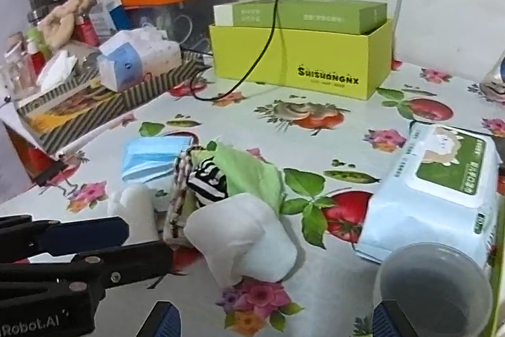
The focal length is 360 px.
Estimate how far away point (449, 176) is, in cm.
23.9
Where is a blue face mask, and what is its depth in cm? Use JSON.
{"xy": [151, 156], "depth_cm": 36.7}
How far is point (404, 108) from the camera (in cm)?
45.7
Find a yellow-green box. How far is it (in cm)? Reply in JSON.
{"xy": [318, 61], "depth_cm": 47.3}
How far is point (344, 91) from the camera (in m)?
0.484
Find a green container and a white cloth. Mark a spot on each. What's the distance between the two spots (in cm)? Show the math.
Green container: at (315, 14), depth ≈ 42.8 cm
White cloth: at (240, 236), depth ≈ 23.7 cm
Difference in the image plane ≈ 29.5 cm
Depth difference = 42.8 - 23.7 = 19.1 cm
Total distance = √(difference in the image plane² + depth difference²) = √(29.5² + 19.1²) = 35.1 cm
